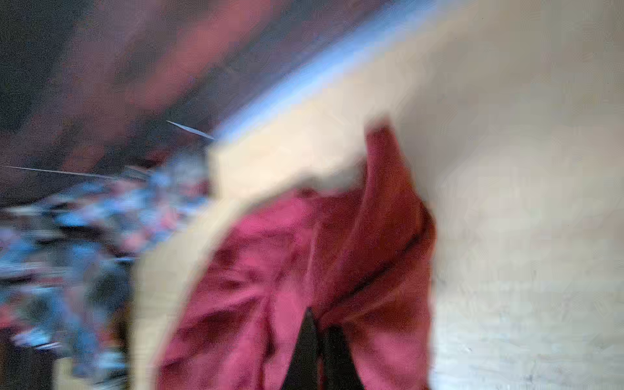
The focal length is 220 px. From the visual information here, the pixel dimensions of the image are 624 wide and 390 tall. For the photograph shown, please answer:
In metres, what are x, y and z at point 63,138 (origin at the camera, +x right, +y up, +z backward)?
(-0.342, 0.067, -0.297)

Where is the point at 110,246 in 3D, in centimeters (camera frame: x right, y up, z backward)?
(-39.0, -9.9, -41.7)

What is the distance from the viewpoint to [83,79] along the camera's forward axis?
226 mm

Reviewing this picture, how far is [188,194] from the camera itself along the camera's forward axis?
32.0 cm

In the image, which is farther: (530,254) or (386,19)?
(386,19)

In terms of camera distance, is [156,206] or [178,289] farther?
[156,206]

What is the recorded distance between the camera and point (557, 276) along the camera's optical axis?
0.140 meters

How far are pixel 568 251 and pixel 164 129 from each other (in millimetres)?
447

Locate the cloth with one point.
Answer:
(304, 270)

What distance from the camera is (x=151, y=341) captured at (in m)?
0.351

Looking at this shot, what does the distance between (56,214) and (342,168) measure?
1.872 feet

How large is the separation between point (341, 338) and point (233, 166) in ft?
0.876

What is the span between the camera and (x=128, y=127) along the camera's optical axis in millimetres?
306

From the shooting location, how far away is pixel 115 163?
381mm

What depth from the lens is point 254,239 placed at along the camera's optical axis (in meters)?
0.229

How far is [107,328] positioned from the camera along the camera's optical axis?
36.5 centimetres

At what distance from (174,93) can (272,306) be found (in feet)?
0.856
